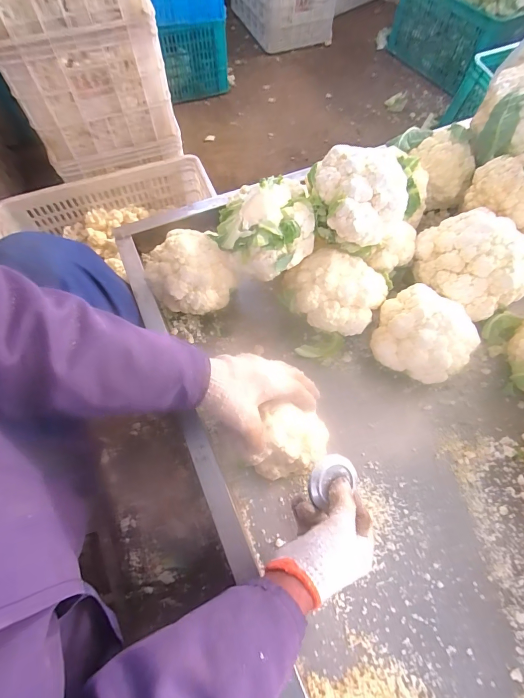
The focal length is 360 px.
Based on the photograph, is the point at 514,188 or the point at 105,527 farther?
the point at 105,527

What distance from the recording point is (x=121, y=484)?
31.99 inches

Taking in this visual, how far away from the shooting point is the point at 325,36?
1.67 meters

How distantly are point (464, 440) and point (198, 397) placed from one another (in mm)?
425

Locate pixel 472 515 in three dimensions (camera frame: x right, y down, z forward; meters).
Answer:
(0.299, 0.236, 0.507)

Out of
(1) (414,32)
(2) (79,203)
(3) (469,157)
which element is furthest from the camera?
(1) (414,32)

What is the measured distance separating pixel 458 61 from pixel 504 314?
4.732 feet

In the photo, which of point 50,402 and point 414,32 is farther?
point 414,32

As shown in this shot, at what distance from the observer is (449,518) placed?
0.51 m

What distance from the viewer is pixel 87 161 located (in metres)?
0.94

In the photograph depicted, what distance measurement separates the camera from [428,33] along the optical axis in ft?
4.91

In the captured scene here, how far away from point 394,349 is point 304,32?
1.78 metres

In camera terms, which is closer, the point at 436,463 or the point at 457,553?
the point at 457,553

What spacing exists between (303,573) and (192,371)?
0.22 meters

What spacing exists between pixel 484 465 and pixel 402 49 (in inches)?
74.88

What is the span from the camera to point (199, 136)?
1.34 m

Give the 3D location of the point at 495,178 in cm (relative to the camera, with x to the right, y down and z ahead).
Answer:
(39.9, -29.0, 60.9)

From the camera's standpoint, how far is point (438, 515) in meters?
0.51

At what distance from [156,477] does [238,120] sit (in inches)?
52.71

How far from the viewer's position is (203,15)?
3.965ft

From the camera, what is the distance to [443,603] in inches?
18.17

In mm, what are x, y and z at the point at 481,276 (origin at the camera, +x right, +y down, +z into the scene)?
(351, -116, 571)

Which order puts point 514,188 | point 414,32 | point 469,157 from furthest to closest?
point 414,32 → point 469,157 → point 514,188
